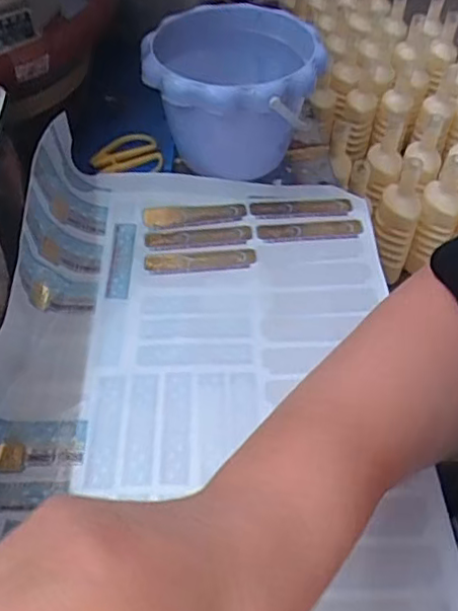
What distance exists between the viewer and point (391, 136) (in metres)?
1.253

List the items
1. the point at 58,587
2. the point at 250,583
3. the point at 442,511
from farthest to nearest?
the point at 442,511
the point at 250,583
the point at 58,587

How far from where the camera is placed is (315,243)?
0.529 m

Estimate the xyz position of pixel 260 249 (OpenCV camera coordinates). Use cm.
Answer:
(2.7, -4.8, 52.8)

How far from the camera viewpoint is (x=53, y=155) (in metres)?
0.503

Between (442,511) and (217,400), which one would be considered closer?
(442,511)

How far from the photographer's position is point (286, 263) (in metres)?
0.515

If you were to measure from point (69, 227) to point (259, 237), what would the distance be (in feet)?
0.533

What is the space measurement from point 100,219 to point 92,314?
10.2cm

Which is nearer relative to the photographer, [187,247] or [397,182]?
[187,247]

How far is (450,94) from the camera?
1.466 meters

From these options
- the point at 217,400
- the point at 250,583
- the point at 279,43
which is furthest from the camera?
the point at 279,43

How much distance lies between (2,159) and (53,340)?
135 millimetres

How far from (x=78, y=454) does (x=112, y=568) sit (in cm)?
25.7

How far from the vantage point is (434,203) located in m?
1.147

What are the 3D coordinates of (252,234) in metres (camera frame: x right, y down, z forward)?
(0.021, -0.062, 0.539)

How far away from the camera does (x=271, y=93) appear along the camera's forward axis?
1.550 ft

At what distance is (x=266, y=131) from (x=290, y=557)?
39.1cm

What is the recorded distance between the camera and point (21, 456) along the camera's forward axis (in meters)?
0.403

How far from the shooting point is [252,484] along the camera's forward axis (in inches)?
8.84

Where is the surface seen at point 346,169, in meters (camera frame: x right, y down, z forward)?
(0.237, -0.276, 1.247)

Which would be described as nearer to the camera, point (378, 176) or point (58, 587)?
point (58, 587)

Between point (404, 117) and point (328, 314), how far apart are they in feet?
3.729
